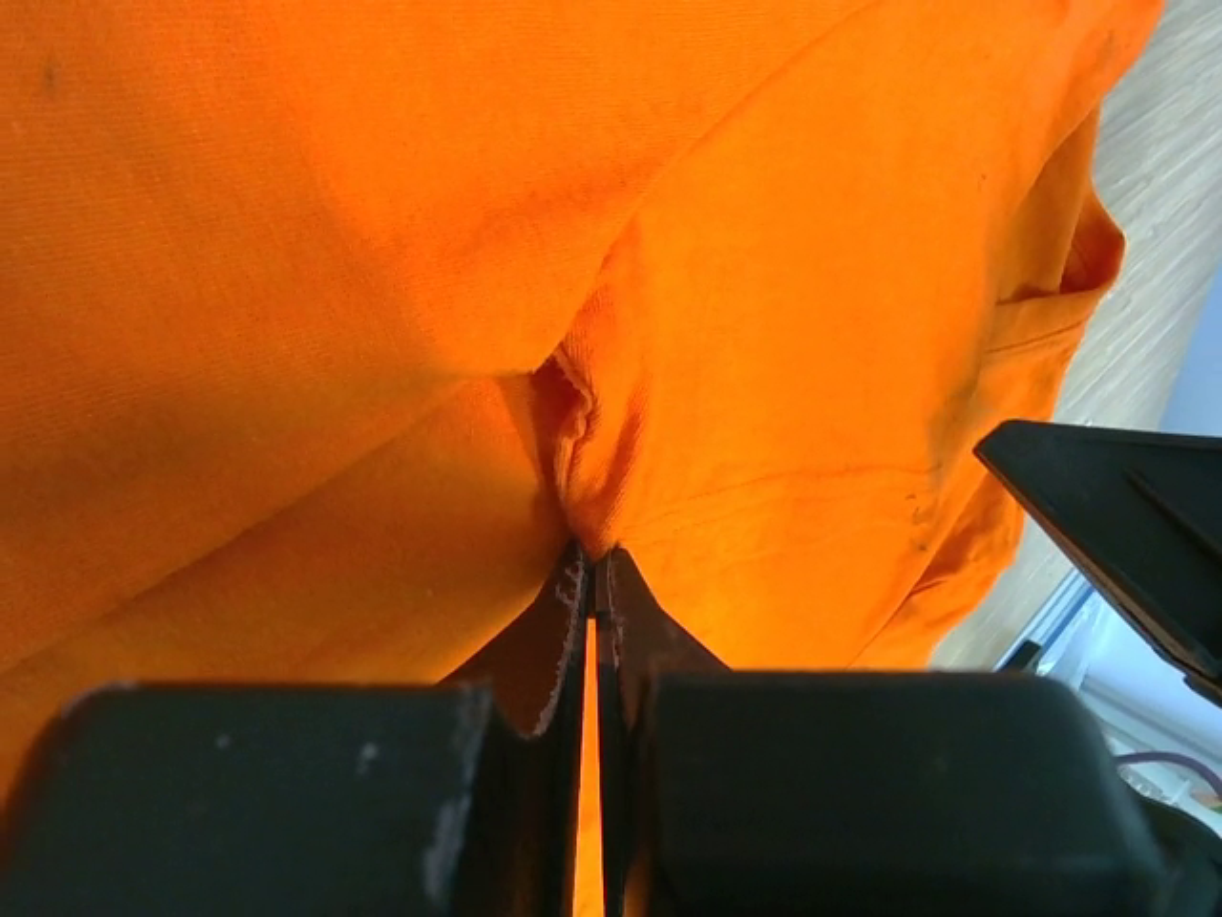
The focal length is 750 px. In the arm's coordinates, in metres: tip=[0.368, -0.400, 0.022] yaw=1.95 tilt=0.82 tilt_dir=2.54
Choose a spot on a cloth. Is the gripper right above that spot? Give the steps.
Cloth: at (392, 295)
Where the gripper would land: (596, 554)
Gap right in the image: about -0.039 m
Gap up in the image: about 0.060 m
Image right, in the arm's axes = (cos(yaw), sin(yaw)) = (cos(1.95), sin(1.95)) = (-0.370, 0.929)
Image up, in the arm's axes = (-sin(yaw), cos(yaw)) = (-0.929, -0.370)
Move = gap right * image right + gap up * image up = -0.039 * (-0.370, 0.929) + 0.060 * (-0.929, -0.370) = (-0.041, -0.058) m
New position = tip + move = (0.368, -0.400) + (-0.041, -0.058) = (0.327, -0.458) m
Distance to move = sqrt((-0.041)^2 + (-0.058)^2) = 0.071 m
Lined up (within 0.02 m)? 0.071 >= 0.02, so no
